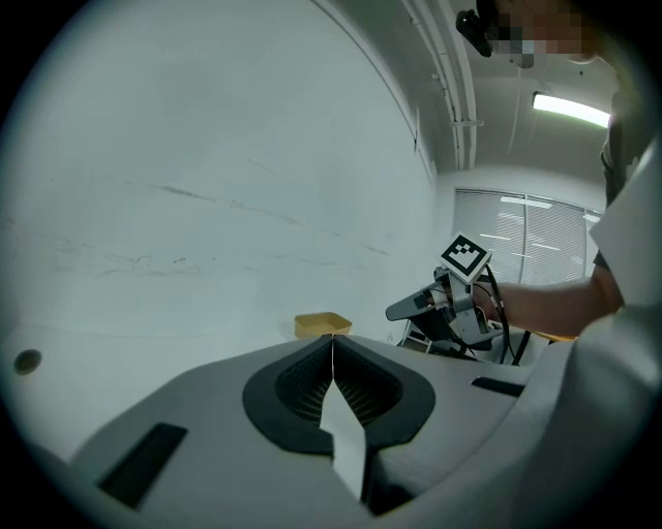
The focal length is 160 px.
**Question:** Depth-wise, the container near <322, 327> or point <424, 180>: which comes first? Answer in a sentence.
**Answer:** From the camera's viewpoint, the closer of the container near <322, 327> and point <424, 180> is the container near <322, 327>.

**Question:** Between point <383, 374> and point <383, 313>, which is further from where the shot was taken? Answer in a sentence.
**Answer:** Ranking point <383, 313> and point <383, 374> by depth, the farther comes out as point <383, 313>.

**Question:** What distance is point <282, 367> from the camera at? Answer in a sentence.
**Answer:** From the lens, point <282, 367> is about 6.7 centimeters away.

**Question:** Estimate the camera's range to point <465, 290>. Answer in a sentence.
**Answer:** The distance between the lens and point <465, 290> is 18.2 centimeters.

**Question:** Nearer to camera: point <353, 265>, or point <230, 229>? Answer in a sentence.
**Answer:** From the camera's viewpoint, the closer of point <353, 265> and point <230, 229> is point <230, 229>.

